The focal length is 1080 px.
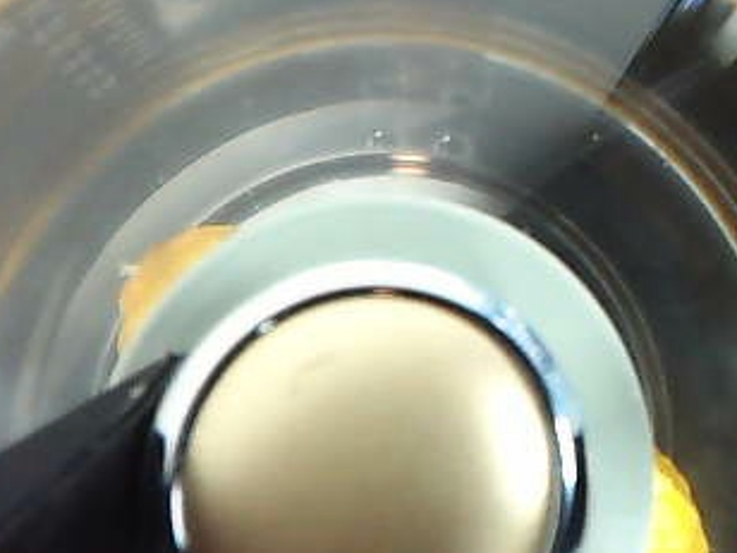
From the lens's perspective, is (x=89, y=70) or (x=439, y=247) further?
(x=89, y=70)

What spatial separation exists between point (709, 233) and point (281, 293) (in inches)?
4.71

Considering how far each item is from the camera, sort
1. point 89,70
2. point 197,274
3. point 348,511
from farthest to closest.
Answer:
point 89,70 → point 197,274 → point 348,511

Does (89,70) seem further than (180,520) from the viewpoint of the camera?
Yes

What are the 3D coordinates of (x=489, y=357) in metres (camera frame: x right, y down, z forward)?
(0.013, 0.009, 0.119)

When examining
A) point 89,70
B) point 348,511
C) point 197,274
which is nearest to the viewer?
point 348,511

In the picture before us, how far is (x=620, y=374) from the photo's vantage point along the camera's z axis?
0.470ft

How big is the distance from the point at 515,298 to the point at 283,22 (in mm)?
92

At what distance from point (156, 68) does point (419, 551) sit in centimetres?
12.1

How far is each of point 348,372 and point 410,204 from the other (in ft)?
0.09

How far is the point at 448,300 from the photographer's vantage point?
120 mm

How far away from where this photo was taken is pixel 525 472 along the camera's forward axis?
0.12 m

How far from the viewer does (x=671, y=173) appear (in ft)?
0.69

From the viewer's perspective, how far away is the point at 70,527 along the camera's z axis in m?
0.10

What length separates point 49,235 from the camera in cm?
21.6

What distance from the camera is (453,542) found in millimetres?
116

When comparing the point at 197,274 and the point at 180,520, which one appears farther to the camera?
the point at 197,274

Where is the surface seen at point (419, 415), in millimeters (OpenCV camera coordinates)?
(6, 15, 118)

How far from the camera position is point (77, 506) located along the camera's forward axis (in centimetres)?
10.5

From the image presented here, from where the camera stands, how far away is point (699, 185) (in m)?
0.21

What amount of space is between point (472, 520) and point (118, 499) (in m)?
0.04

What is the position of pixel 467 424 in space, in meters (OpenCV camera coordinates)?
(0.011, 0.016, 0.118)

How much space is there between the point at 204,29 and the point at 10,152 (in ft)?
0.14
